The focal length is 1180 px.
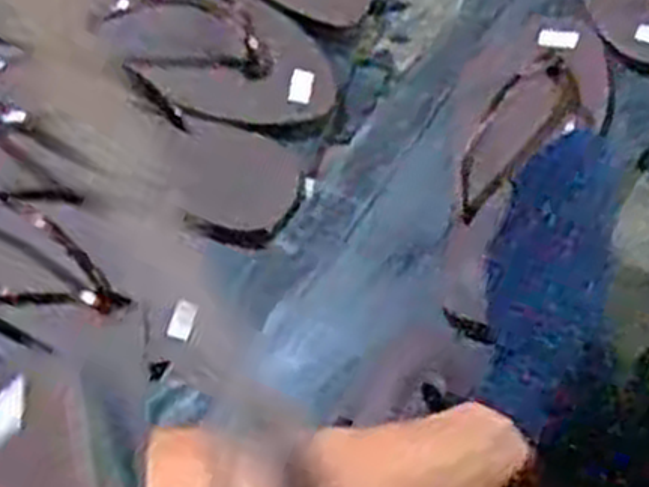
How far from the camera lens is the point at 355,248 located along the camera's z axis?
0.719 metres

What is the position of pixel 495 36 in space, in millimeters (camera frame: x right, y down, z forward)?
(118, -142, 819)

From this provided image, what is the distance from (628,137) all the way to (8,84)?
14.93 inches

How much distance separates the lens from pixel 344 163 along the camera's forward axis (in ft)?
2.504

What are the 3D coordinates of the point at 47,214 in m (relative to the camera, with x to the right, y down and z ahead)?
(-0.159, -0.016, 0.719)

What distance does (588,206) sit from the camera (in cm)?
71.1

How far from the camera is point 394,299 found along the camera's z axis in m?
0.695

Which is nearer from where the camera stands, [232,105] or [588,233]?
[588,233]

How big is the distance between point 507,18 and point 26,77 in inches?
12.57

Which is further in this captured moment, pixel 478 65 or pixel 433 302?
pixel 478 65

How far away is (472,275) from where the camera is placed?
2.280 ft

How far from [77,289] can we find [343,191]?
17.0cm

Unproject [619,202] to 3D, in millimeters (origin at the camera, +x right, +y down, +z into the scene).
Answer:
(181, -26, 713)

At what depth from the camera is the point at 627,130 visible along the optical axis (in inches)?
29.19

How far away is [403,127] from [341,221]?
8.5 centimetres

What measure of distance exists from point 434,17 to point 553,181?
18.7 centimetres

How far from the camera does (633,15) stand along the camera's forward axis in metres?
0.779

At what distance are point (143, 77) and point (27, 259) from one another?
145 millimetres

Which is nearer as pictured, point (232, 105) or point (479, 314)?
point (479, 314)

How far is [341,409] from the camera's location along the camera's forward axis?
653 millimetres

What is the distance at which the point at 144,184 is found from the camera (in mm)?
743
